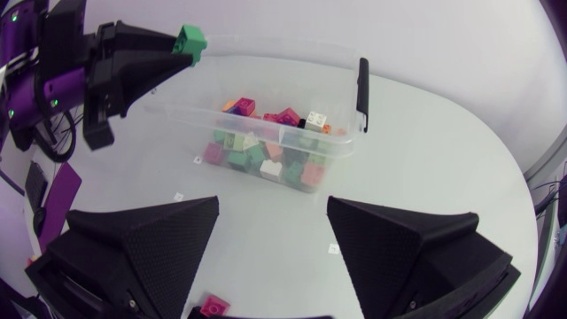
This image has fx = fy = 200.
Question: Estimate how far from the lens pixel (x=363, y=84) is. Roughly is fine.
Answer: 19 centimetres

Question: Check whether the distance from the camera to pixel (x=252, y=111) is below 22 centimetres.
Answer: no

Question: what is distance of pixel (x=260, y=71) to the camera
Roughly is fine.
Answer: 34 centimetres

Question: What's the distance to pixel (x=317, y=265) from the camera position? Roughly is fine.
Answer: 26 centimetres

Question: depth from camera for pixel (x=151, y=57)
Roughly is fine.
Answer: 13 centimetres

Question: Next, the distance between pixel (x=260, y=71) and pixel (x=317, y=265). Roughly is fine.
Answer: 33 centimetres

